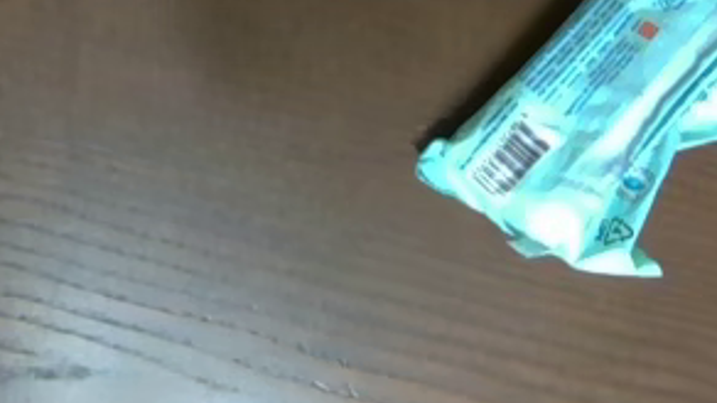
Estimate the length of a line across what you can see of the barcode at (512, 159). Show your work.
Actual size ≈ 2.3 cm
Endpoints: (488, 189), (535, 132)
Size in pixels = sqrt((535 - 488)^2 + (189 - 132)^2) = 74 px
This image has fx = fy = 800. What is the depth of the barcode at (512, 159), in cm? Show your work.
Distance = focal length * actual size / size in pixels = 800 * 2.3 / 74 = 24.9 cm
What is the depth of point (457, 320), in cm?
27.0
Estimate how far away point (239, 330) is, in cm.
26.0
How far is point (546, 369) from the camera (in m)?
0.275
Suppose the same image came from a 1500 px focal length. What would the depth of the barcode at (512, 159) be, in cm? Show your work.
Distance = focal length * actual size / size in pixels = 1500 * 2.3 / 74 = 46.6 cm
